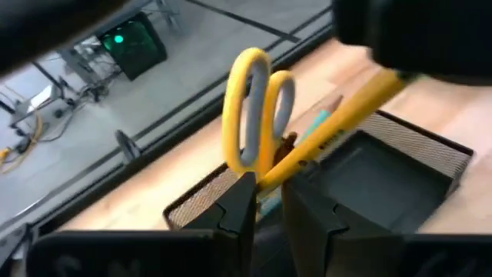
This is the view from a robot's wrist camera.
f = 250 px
What depth does the camera see the yellow pencil near column 338, row 127 at? Answer: 6.7 cm.
Along the gripper frame's vertical axis, how far is the yellow pencil near column 338, row 127 from where the gripper points? Answer: Up 3.6 cm.
Need to know: does aligning with the yellow pencil near column 338, row 127 require a leftward move of the jaws? Answer: No.
